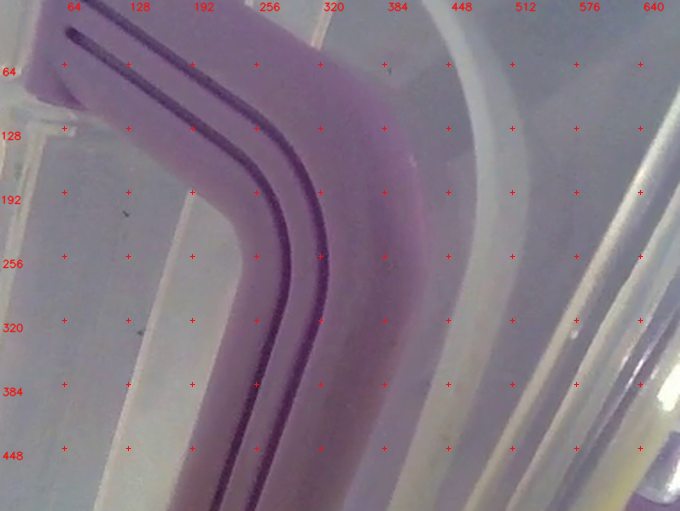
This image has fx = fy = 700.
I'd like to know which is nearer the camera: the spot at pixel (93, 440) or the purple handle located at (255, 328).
the purple handle located at (255, 328)
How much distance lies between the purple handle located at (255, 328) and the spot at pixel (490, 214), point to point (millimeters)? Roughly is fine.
approx. 120 mm
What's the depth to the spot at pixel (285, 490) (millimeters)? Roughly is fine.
approx. 79 mm
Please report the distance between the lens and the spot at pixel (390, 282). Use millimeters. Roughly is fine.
approx. 77 mm
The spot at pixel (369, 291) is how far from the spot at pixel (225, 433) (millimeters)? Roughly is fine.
approx. 24 mm
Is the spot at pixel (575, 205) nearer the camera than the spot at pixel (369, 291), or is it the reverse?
the spot at pixel (369, 291)
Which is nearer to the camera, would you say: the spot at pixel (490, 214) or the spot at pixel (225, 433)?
the spot at pixel (225, 433)
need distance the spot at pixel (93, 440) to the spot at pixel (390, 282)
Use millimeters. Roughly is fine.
approx. 211 mm
